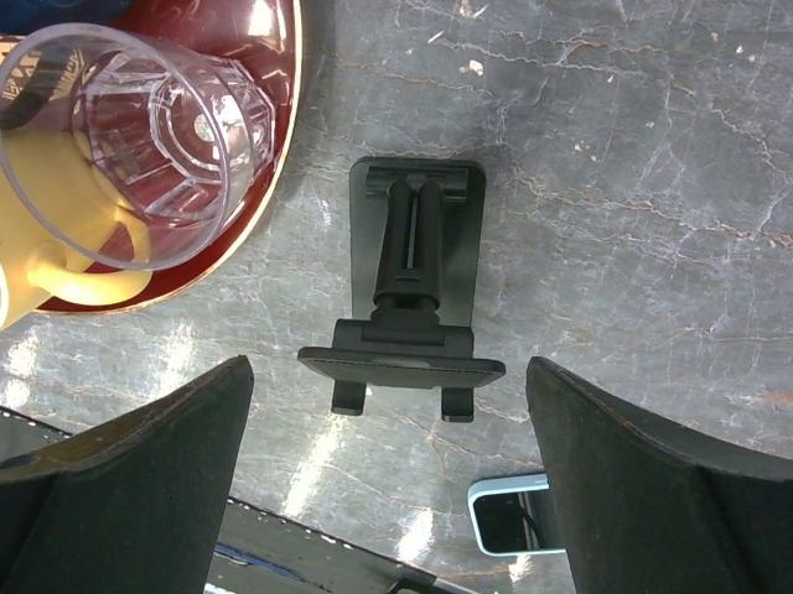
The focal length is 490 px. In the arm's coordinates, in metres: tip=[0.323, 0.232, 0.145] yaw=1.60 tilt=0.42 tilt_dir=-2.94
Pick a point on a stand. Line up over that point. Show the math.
Stand: pixel (403, 368)
Where the gripper would land: (391, 343)
Gap right in the image ≈ 0.004 m
Gap up in the image ≈ -0.005 m
Image right, in the arm's axes = (cos(yaw), sin(yaw)) = (cos(1.60), sin(1.60)) = (-0.029, 1.000)
Image up, in the arm's axes = (-sin(yaw), cos(yaw)) = (-1.000, -0.029)
Move = gap right × image right + gap up × image up = 0.004 × (-0.029, 1.000) + (-0.005) × (-1.000, -0.029) = (0.005, 0.004) m
Goal = tip + move = (0.323, 0.232) + (0.005, 0.004) = (0.328, 0.236) m
Length of the move = √(0.005² + 0.004²) = 0.006 m
Already lined up (within 0.02 m)? 0.006 < 0.02, so yes
